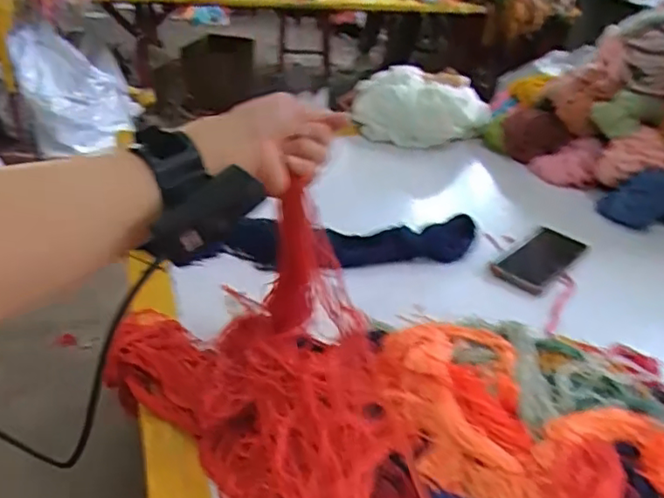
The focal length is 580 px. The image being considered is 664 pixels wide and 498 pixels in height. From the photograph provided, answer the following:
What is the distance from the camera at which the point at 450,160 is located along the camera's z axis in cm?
108.6

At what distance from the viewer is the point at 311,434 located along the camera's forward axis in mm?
424

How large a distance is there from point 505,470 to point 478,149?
30.11 inches

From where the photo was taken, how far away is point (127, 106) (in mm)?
2414

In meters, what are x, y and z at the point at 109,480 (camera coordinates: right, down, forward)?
(-0.435, 0.453, 1.119)

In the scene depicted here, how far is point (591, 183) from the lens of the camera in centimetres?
100.2

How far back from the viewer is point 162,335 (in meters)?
0.551

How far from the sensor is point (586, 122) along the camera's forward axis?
107.1 centimetres

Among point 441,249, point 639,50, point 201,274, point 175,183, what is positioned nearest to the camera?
point 175,183

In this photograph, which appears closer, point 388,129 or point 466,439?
point 466,439

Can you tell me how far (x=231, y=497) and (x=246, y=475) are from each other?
0.068 feet

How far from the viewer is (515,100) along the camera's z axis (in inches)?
48.12

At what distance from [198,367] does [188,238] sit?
212 mm

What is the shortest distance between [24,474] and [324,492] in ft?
3.229

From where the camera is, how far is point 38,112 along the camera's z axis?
2.280 metres

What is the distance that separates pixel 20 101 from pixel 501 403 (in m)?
2.305

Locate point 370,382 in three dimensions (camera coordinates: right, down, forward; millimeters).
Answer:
(31, 110, 484)

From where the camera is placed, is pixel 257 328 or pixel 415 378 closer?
pixel 415 378

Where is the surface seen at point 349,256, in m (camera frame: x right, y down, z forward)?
(0.021, 0.009, 0.736)

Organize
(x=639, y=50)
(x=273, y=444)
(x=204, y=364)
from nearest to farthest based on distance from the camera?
(x=273, y=444) → (x=204, y=364) → (x=639, y=50)

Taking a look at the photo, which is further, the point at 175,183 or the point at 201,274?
the point at 201,274

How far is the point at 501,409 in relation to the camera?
44.5 cm

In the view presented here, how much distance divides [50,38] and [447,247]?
2.019 metres
